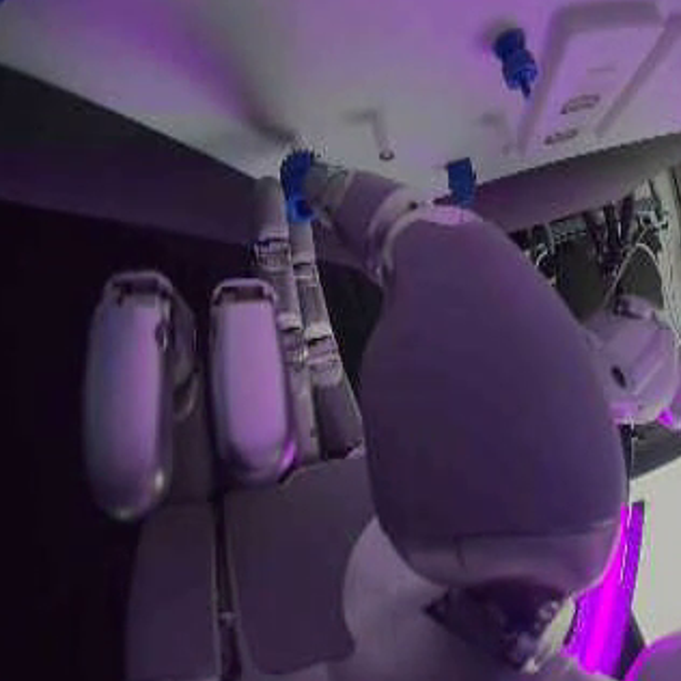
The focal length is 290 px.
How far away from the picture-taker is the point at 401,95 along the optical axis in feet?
0.356

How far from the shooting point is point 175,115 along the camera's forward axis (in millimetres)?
90

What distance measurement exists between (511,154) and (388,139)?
10.9 cm

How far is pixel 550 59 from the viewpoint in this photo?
7.9cm

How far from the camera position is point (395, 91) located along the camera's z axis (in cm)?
10.5

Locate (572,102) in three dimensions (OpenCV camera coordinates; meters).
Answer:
(0.124, -0.099, 0.101)

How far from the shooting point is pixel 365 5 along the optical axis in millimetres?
64

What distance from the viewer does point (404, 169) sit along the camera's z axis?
0.182 meters

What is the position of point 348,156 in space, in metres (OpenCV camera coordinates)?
(0.003, -0.085, 0.153)

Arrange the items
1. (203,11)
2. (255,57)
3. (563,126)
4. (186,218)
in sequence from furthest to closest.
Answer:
1. (186,218)
2. (563,126)
3. (255,57)
4. (203,11)

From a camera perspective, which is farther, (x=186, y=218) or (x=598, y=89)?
(x=186, y=218)

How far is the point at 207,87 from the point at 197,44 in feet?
0.060

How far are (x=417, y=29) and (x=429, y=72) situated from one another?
0.080ft

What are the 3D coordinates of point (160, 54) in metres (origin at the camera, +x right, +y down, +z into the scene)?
(-0.060, -0.068, 0.063)

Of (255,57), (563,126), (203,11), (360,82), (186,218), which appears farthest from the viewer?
(186,218)

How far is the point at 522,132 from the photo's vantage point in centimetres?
14.3

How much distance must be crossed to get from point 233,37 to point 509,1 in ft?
0.309

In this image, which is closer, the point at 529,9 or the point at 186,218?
the point at 529,9

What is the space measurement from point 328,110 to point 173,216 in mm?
141

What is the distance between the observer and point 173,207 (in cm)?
17.8

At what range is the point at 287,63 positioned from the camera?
8.2 centimetres

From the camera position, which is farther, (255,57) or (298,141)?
(298,141)

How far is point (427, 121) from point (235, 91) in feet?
0.322
